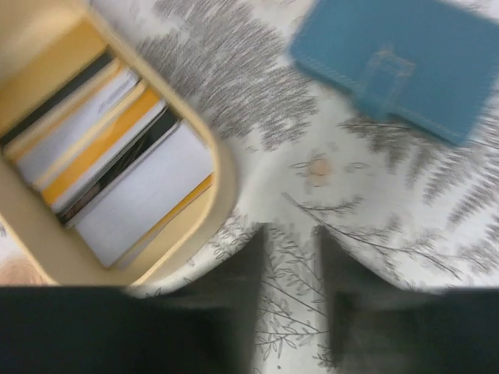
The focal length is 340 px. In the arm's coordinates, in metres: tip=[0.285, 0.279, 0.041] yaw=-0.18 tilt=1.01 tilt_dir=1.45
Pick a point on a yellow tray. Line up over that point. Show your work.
Yellow tray: at (9, 29)
Where the gripper would land: (300, 233)
Gap right in the image: about -0.178 m
Gap up in the image: about 0.127 m
Image right, in the arm's axes = (cos(yaw), sin(yaw)) = (cos(-0.18), sin(-0.18)) = (0.984, -0.179)
Image up, in the arm's axes = (-sin(yaw), cos(yaw)) = (0.179, 0.984)
Move = gap right * image right + gap up * image up = -0.178 * (0.984, -0.179) + 0.127 * (0.179, 0.984) = (-0.152, 0.157) m
Goal = tip + move = (0.285, 0.279) + (-0.152, 0.157) = (0.133, 0.436) m
Distance to move = sqrt((-0.152)^2 + 0.157^2) = 0.219 m
Lined up before the move (within 0.02 m)? 0.219 >= 0.02, so no
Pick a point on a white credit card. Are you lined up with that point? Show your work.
White credit card: at (165, 177)
Where the gripper would land: (300, 233)
Gap right in the image: about -0.073 m
Gap up in the image: about 0.030 m
Image right, in the arm's axes = (cos(yaw), sin(yaw)) = (cos(-0.18), sin(-0.18)) = (0.984, -0.179)
Image up, in the arm's axes = (-sin(yaw), cos(yaw)) = (0.179, 0.984)
Move = gap right * image right + gap up * image up = -0.073 * (0.984, -0.179) + 0.030 * (0.179, 0.984) = (-0.066, 0.043) m
Goal = tip + move = (0.285, 0.279) + (-0.066, 0.043) = (0.219, 0.322) m
Distance to move = sqrt((-0.066)^2 + 0.043^2) = 0.079 m
Lined up (within 0.02 m)? 0.079 >= 0.02, so no
